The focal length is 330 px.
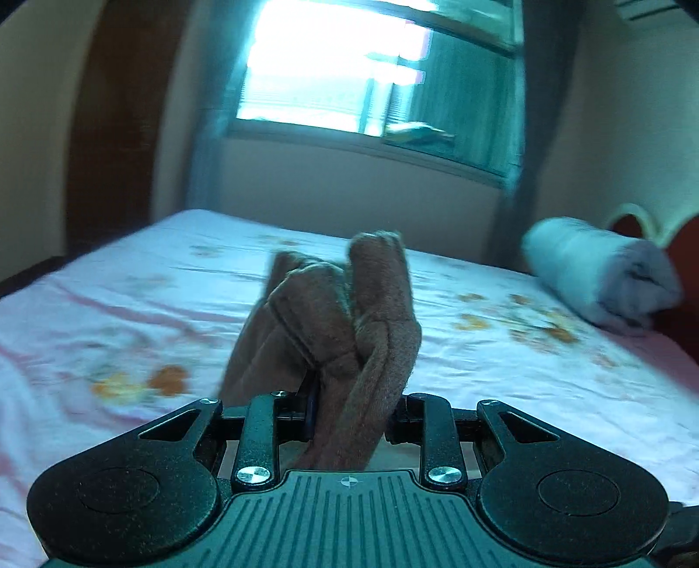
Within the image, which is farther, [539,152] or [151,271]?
[539,152]

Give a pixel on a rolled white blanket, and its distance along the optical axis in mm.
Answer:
(599, 275), 765 mm

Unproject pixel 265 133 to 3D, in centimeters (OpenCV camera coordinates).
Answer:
(-43.3, -88.2, 151.1)

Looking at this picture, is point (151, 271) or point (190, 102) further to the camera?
point (190, 102)

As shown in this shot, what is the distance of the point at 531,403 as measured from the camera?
0.422m

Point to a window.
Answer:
(350, 70)

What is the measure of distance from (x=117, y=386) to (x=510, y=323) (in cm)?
77.4

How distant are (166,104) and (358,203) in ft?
4.108

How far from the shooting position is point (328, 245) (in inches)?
43.03

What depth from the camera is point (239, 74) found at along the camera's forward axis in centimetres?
132.9

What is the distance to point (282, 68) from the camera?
1.490 m

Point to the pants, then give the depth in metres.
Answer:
(341, 315), 0.130 metres

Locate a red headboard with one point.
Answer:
[682,254]

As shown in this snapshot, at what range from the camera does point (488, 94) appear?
1.610 metres

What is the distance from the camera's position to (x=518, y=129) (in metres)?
1.431

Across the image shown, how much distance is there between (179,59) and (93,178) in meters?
0.903

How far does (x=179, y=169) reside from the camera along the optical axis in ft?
4.980

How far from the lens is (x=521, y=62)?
1.262 meters

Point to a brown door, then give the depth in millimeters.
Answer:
[114, 131], 1381 millimeters

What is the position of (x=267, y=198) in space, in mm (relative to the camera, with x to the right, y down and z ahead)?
(-417, -536, 1592)

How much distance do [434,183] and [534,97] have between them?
0.806m

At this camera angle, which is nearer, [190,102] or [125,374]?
[125,374]
